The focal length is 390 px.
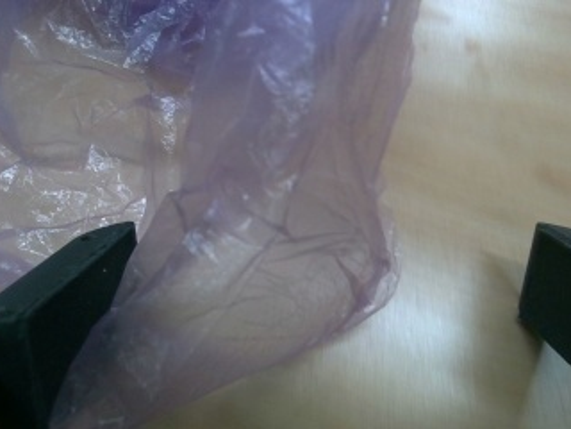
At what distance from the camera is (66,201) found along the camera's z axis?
97 mm

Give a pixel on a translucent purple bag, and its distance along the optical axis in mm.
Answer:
(186, 179), 97 mm

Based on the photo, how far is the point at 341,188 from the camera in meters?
0.10

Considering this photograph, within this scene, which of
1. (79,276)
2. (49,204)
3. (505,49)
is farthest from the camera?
(505,49)

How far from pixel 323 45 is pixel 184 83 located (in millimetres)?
43

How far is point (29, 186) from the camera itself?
99 millimetres

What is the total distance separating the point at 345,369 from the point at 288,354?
0.76 inches

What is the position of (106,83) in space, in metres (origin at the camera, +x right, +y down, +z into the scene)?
(-0.053, -0.039, 0.117)

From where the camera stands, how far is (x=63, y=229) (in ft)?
0.31

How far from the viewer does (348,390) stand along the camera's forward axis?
0.09m

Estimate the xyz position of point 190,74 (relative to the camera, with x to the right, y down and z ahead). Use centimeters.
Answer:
(-2.8, -4.1, 11.3)

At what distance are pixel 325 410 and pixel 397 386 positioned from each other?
0.02m

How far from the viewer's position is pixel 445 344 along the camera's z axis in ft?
0.30

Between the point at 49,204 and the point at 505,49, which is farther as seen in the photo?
the point at 505,49

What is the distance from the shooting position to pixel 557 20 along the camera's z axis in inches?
5.21

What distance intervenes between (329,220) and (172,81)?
0.205ft

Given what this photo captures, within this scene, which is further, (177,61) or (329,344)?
(177,61)

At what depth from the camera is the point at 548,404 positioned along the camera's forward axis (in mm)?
80
